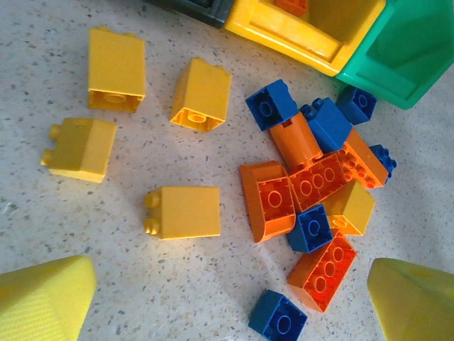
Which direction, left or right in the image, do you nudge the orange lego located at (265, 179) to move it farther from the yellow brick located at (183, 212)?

right

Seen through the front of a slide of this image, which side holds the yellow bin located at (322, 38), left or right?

right

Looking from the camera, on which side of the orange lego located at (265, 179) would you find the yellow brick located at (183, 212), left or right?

left

